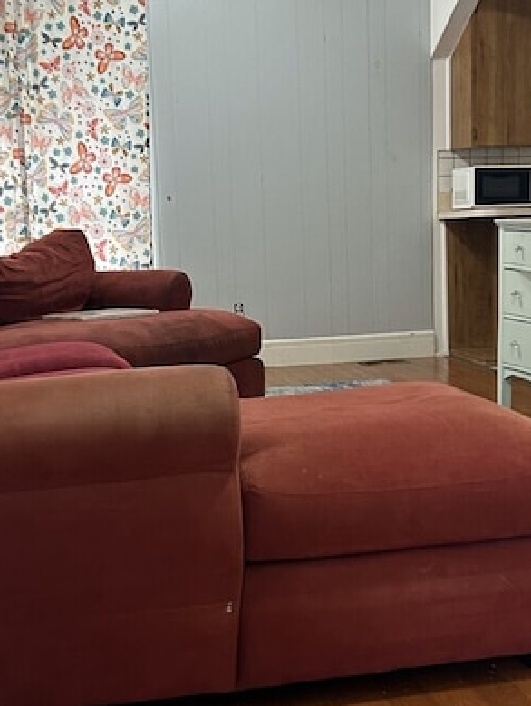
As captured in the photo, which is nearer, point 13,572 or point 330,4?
point 13,572

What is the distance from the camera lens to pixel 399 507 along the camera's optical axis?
2108 millimetres

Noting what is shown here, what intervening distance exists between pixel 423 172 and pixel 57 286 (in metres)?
2.63

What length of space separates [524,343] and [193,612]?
9.01ft

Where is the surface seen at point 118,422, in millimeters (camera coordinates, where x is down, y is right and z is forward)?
(119, -248, 1927)

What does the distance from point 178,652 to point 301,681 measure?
0.26 meters

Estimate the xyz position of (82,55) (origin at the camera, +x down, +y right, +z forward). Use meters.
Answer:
(-1.54, -0.94, 5.93)

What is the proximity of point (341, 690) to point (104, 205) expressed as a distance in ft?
13.8

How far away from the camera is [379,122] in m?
6.37

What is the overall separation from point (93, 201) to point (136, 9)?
102 centimetres

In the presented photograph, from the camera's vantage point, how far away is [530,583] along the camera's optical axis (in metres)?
2.20

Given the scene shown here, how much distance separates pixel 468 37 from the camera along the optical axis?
6.19m

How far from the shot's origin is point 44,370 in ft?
10.7

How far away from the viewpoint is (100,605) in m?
1.98

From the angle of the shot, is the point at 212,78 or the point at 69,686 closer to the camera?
the point at 69,686

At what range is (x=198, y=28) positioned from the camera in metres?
6.08

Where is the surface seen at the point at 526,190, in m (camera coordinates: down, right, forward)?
(-0.89, 1.44, 6.19)

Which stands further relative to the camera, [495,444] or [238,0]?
[238,0]

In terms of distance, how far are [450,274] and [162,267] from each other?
64.6 inches

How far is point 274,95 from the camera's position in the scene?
6216 mm

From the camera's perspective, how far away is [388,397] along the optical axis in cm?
266
